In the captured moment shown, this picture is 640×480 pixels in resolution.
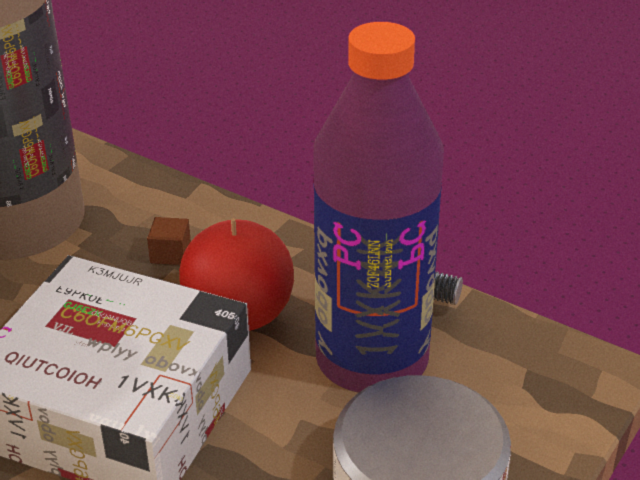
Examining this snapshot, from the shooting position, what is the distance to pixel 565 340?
26.20 inches

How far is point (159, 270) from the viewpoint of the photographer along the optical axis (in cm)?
71.6

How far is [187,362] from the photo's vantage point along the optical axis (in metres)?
0.582

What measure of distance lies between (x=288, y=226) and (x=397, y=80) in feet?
0.750

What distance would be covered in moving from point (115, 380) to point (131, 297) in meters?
0.061

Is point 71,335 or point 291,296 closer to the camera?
point 71,335

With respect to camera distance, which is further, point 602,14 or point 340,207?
point 602,14

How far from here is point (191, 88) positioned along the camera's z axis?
2695 mm

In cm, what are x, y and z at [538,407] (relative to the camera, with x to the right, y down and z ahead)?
(11.6, 8.9, 62.5)

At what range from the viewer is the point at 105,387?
0.569m

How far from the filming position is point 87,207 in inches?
30.16

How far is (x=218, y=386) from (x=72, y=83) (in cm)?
221.5

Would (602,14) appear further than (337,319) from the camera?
Yes

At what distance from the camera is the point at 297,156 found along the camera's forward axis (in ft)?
8.132

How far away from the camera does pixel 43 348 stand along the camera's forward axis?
1.938 ft

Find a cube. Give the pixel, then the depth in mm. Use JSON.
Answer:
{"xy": [168, 240], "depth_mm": 707}

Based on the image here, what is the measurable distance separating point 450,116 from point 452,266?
517mm

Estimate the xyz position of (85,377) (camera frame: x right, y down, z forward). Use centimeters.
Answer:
(-11.4, 6.7, 57.5)
